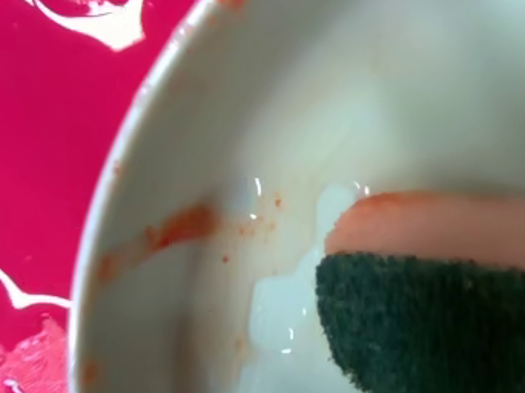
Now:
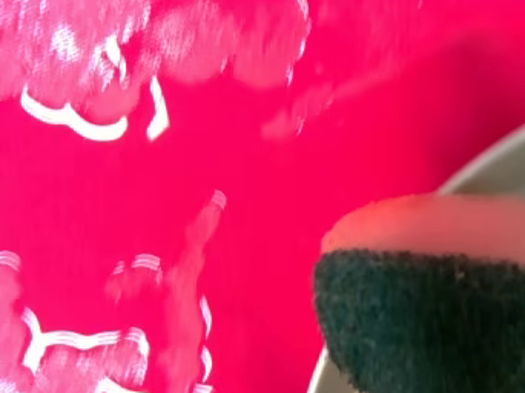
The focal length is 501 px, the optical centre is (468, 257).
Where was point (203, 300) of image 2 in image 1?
moved
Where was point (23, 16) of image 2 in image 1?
out of view
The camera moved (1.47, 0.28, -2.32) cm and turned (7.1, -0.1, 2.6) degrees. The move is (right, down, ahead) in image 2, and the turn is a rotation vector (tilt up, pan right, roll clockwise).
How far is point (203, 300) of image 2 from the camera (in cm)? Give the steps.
In image 1: it moved, so can't triangulate
Depth ≈ 10.7 cm
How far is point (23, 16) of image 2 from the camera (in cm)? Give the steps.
In image 1: out of view, so can't triangulate
Depth ≈ 8.9 cm
